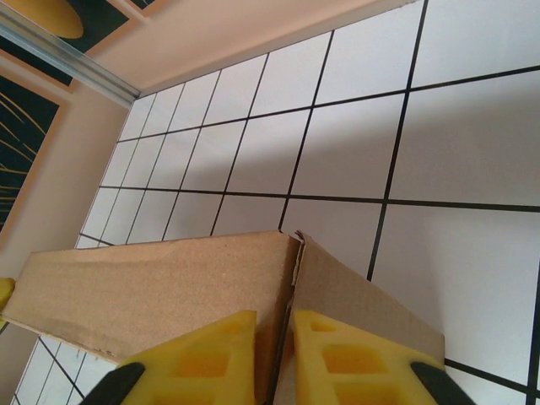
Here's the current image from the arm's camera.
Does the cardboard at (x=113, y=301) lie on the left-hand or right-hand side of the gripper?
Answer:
left
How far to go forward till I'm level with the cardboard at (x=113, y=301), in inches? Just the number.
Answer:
1.9
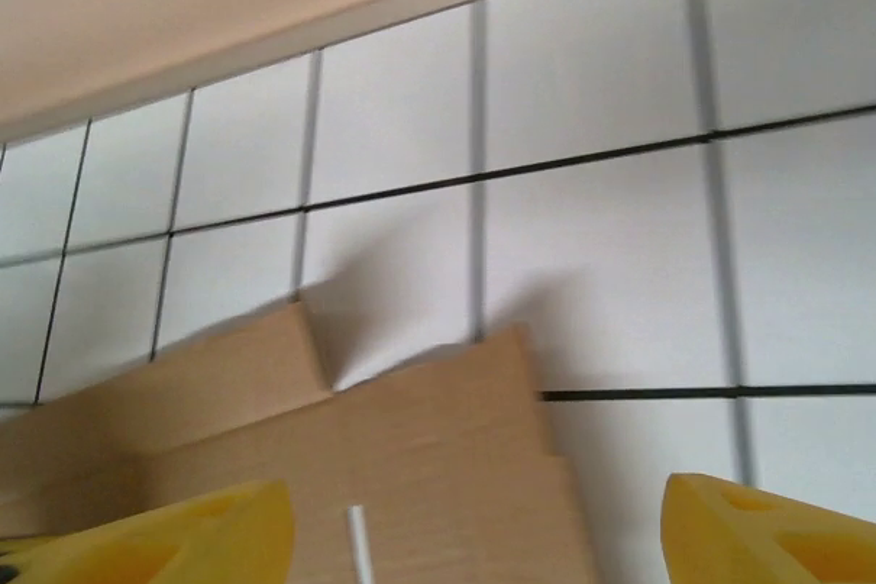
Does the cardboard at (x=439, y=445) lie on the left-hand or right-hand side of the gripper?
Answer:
left
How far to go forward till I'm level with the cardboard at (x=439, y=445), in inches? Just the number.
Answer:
4.7
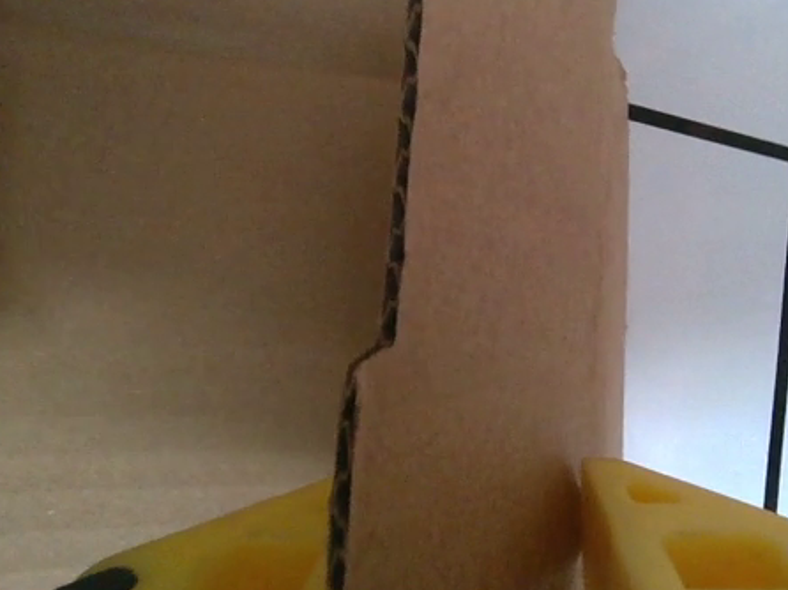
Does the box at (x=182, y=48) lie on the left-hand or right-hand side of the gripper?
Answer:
left
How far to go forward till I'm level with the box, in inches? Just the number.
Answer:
2.7
